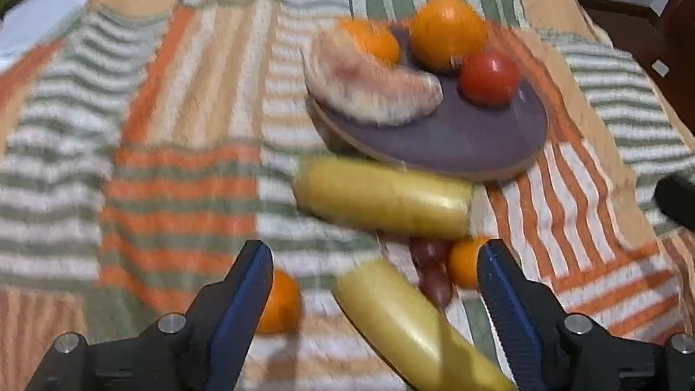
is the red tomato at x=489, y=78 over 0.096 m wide No
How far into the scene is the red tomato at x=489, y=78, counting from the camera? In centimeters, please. 29.5 cm
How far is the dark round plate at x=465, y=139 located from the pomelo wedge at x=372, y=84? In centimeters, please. 8.1 cm
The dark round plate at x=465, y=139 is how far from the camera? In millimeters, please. 285 mm
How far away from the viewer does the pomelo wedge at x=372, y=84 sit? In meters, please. 0.264 m
